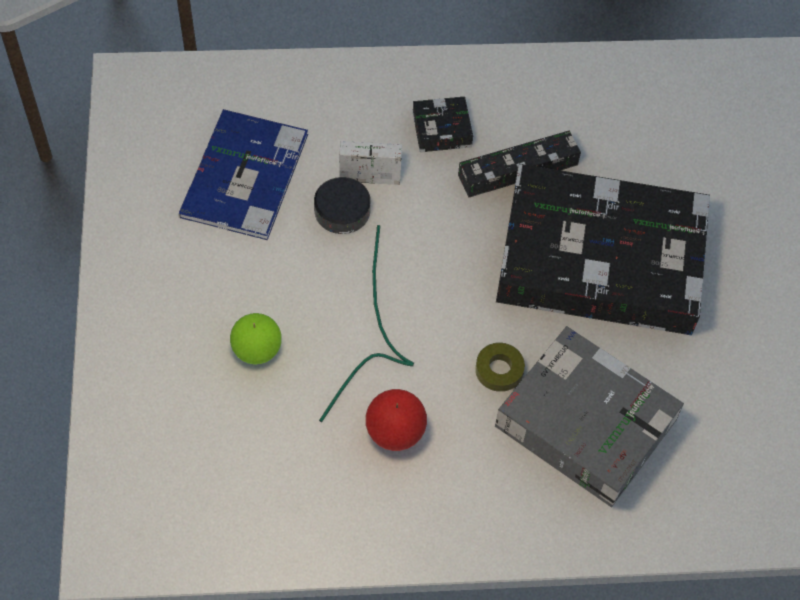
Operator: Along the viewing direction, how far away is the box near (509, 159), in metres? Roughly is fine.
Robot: 2.2 meters or so.
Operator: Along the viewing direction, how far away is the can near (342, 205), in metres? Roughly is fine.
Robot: 2.1 meters or so.
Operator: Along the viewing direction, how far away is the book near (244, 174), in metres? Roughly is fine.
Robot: 2.2 meters or so.
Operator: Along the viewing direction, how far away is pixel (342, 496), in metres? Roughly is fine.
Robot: 2.0 meters or so.
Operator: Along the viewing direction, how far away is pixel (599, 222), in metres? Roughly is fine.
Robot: 2.1 meters or so.
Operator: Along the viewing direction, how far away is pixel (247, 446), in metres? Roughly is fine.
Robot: 2.0 meters or so.
